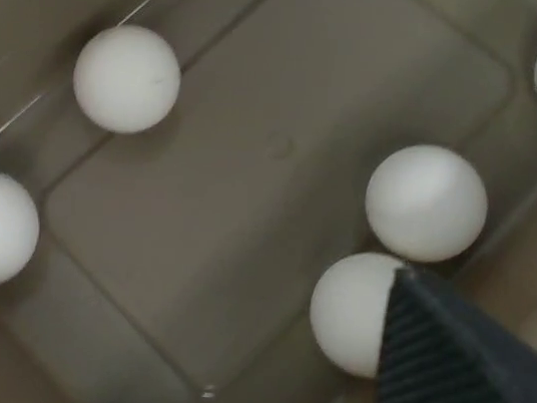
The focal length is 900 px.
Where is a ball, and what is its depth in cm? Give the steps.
Location: (425, 191)
Edge pixels: (371, 175), (480, 230)
Size in pixels = √((480 − 371)² + (230 − 175)²) = 122 px
Physical size ≈ 3.9 cm
Distance = focal length × physical size ÷ size in pixels = 900 × 3.9 ÷ 122 = 28.8 cm
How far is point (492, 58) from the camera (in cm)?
35.8
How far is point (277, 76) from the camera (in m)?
0.36
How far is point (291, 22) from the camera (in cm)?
36.6
